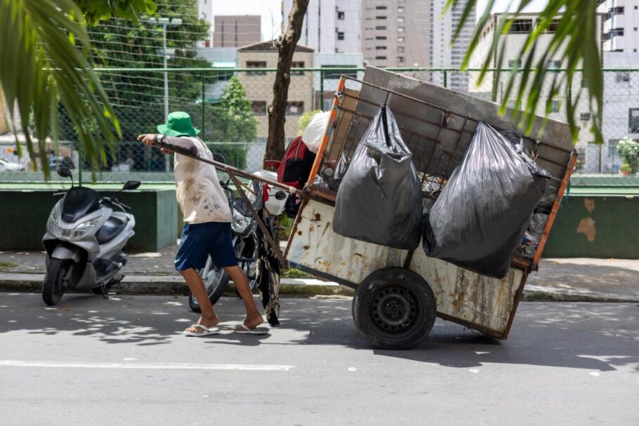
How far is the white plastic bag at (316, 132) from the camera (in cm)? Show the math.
Edge pixels: (328, 110), (313, 153)
Real size ≈ 35.2 cm
Apparent size = √((328 - 313)² + (153 - 110)²) = 46 px
Focal length ≈ 820 px
Depth = focal length · real size / apparent size = 820 · 35.2 / 46 = 627.5 cm
